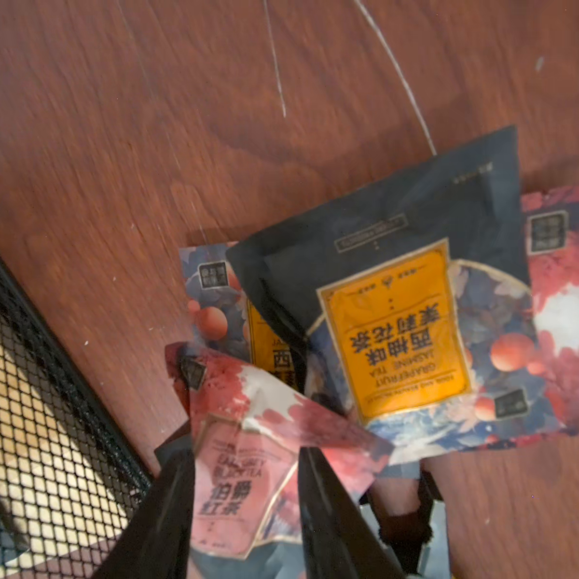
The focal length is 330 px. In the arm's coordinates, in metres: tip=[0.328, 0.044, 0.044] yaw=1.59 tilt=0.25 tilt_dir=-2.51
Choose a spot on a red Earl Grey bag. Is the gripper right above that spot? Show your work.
Red Earl Grey bag: pixel (237, 481)
Spot straight below the gripper: (254, 471)
Gap right in the image ≈ -0.004 m
Gap up in the image ≈ -0.003 m
Image right, in the arm's axes = (cos(yaw), sin(yaw)) = (cos(1.59), sin(1.59)) = (-0.019, 1.000)
Image up, in the arm's axes = (-sin(yaw), cos(yaw)) = (-1.000, -0.019)
Move = gap right · image right + gap up · image up = -0.004 · (-0.019, 1.000) + (-0.003) · (-1.000, -0.019) = (0.003, -0.004) m
Target = tip + move = (0.328, 0.044) + (0.003, -0.004) = (0.331, 0.040) m
Length of the move = √(0.003² + (-0.004)²) = 0.005 m
Lined up (within 0.02 m)? 0.005 < 0.02, so yes
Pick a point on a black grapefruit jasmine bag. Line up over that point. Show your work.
Black grapefruit jasmine bag: pixel (397, 325)
Spot straight below the gripper: (254, 471)
Gap right in the image ≈ 0.040 m
Gap up in the image ≈ 0.038 m
Image right, in the arm's axes = (cos(yaw), sin(yaw)) = (cos(1.59), sin(1.59)) = (-0.019, 1.000)
Image up, in the arm's axes = (-sin(yaw), cos(yaw)) = (-1.000, -0.019)
Move = gap right · image right + gap up · image up = 0.040 · (-0.019, 1.000) + 0.038 · (-1.000, -0.019) = (-0.039, 0.039) m
Target = tip + move = (0.328, 0.044) + (-0.039, 0.039) = (0.289, 0.083) m
Length of the move = √((-0.039)² + 0.039²) = 0.055 m
Lined up to begin with (within 0.02 m)? 0.055 ≥ 0.02, so no
